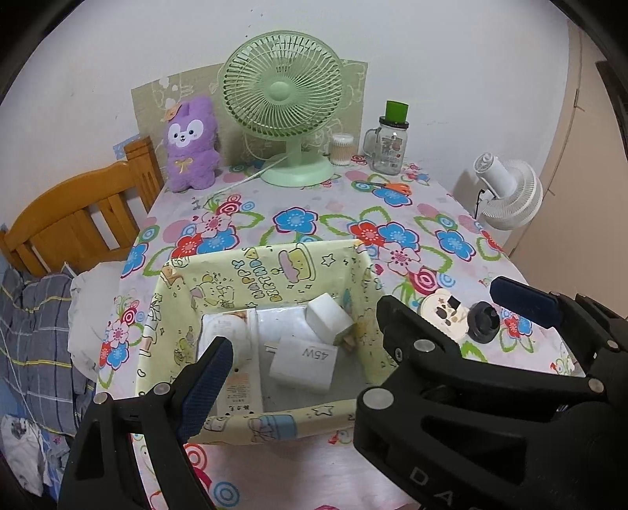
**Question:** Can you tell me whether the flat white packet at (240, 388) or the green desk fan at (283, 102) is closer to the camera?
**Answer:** the flat white packet

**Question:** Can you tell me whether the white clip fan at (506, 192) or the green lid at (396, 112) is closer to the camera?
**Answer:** the green lid

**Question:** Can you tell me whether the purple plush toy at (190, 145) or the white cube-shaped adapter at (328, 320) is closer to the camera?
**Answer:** the white cube-shaped adapter

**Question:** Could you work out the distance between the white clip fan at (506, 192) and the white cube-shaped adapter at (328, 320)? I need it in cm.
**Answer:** 80.2 cm

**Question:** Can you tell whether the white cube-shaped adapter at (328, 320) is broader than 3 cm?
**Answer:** yes

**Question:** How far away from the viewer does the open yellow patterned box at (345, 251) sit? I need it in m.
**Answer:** 0.230 m

